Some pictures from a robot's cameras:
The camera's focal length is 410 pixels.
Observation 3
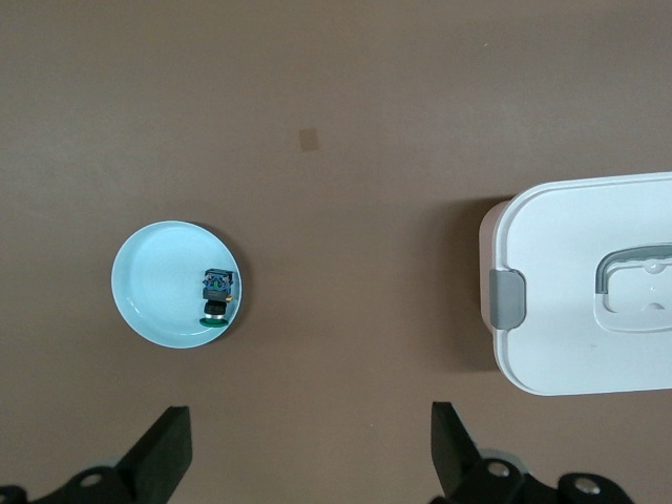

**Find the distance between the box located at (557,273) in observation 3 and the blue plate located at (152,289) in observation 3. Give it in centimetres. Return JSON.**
{"result_cm": 52.5}

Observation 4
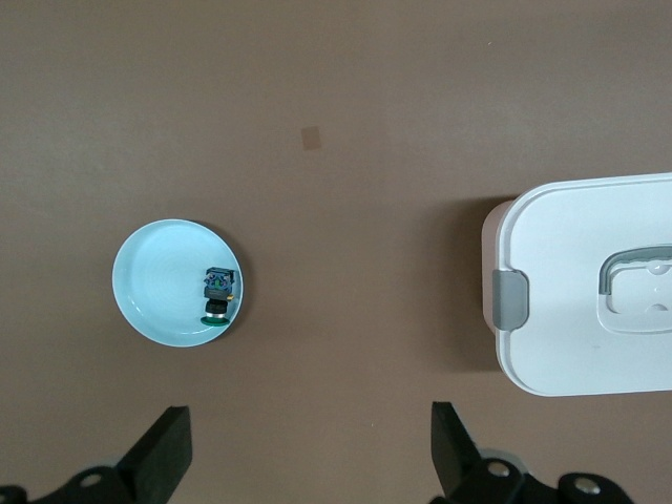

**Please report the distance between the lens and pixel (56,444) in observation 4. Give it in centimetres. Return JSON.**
{"result_cm": 63.2}

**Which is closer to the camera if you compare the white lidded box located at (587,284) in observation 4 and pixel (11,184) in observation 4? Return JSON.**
{"result": "white lidded box located at (587,284) in observation 4"}

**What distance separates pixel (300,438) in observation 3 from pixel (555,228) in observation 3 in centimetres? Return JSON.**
{"result_cm": 47.0}

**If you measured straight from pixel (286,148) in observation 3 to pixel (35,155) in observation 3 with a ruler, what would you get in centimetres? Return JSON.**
{"result_cm": 34.9}

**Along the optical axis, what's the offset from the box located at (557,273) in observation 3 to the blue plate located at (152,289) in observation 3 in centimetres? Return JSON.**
{"result_cm": 16.1}

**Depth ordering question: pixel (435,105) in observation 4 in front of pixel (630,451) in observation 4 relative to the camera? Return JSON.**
{"result": true}

